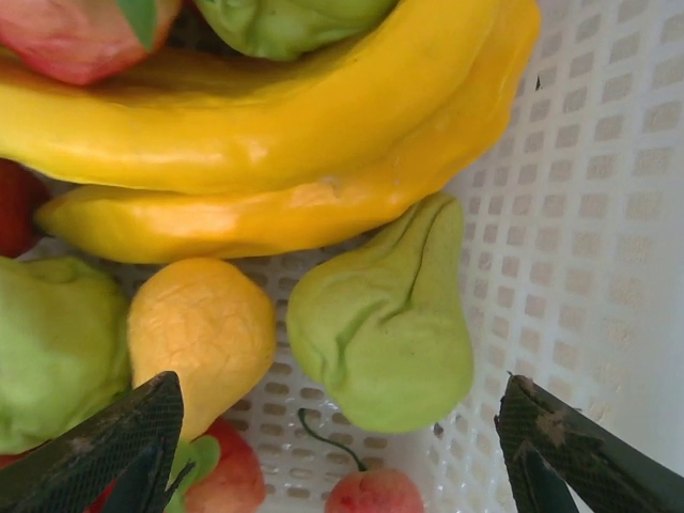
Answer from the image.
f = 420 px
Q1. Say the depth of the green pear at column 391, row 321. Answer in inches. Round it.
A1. Its depth is about 5 inches.

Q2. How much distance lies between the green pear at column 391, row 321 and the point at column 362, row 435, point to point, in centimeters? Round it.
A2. My estimate is 9 centimeters.

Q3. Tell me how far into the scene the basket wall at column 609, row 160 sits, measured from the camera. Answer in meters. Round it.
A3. It's about 0.11 meters away.

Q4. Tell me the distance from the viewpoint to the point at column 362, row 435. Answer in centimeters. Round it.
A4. Around 19 centimeters.

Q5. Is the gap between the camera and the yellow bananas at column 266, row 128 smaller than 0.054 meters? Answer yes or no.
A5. no

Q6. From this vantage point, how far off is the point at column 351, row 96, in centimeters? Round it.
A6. It's about 11 centimeters away.

